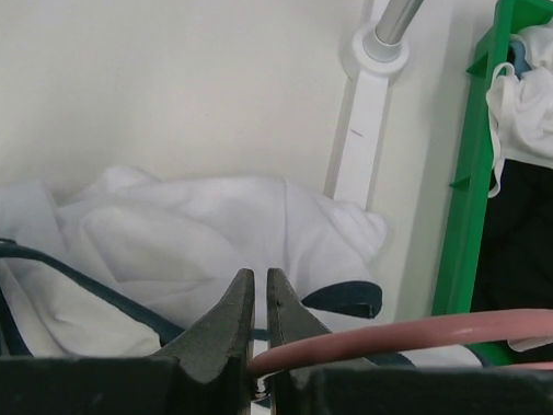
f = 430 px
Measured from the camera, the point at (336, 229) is 31.6 cm away.
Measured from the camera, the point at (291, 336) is 8.8 cm away.
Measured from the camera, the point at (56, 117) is 35.4 cm away.
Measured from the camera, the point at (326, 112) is 39.9 cm away.
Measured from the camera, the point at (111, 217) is 26.6 cm away.
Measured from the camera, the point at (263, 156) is 37.7 cm away.
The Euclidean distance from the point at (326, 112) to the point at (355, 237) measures 13.1 cm.
